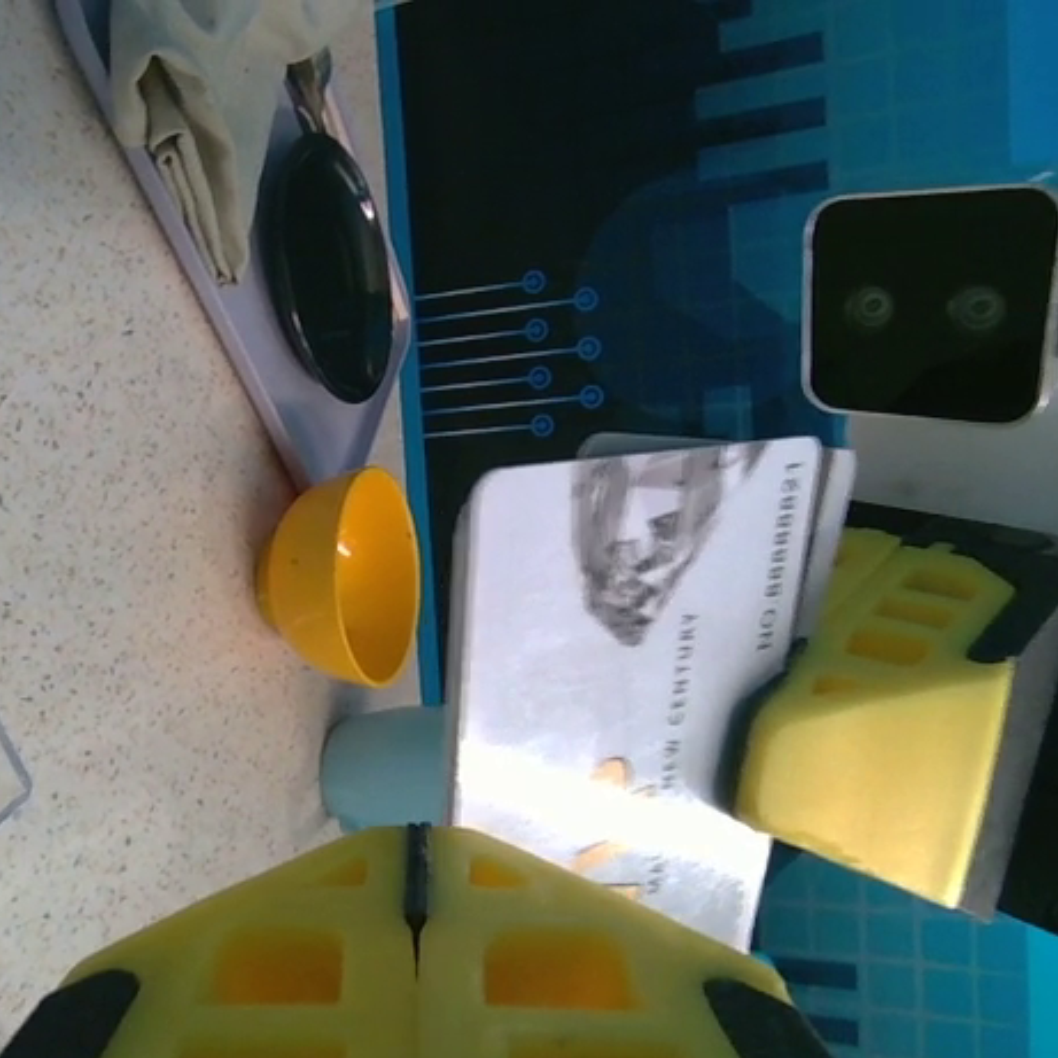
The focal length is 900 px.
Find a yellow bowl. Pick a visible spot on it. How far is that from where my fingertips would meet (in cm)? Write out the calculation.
Where the fingertips would meet: at (418, 877), depth ≈ 9.3 cm
Yellow bowl: at (331, 568), depth ≈ 40.8 cm
Forward = object depth − fingertip depth = 40.8 − 9.3 = 31.5 cm
Right of the fingertips ≈ -3.5 cm
Down from the fingertips ≈ -2.6 cm
Straight-line distance = √(forward² + right² + down²) = √(31.5² + (-3.5)² + (-2.6)²) = 31.8 cm
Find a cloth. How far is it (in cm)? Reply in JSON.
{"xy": [200, 67], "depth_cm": 33.1}
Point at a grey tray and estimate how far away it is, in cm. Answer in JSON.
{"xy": [322, 434], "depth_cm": 51.6}
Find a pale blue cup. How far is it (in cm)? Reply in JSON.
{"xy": [384, 763], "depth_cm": 49.3}
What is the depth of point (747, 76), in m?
0.630
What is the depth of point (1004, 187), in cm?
14.7
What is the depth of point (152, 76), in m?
0.335
